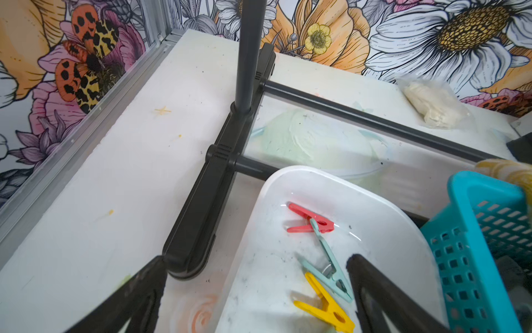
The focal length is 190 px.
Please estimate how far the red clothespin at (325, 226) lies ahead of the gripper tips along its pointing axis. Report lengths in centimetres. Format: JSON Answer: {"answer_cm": 9.9}
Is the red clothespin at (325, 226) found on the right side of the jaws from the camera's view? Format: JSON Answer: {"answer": true}
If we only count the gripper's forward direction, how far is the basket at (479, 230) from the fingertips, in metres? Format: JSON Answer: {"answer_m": 0.036}
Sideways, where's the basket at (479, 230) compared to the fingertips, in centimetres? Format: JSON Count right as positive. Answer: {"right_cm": 15.8}
